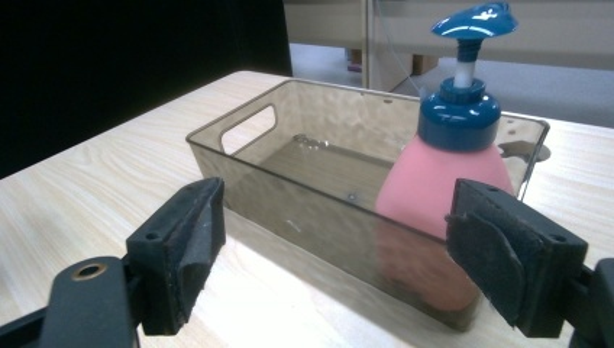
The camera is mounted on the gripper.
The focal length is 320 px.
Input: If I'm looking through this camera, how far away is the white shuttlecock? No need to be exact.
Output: I can't tell, because I don't see any white shuttlecock.
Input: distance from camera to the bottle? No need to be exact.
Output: 16 centimeters from the camera.
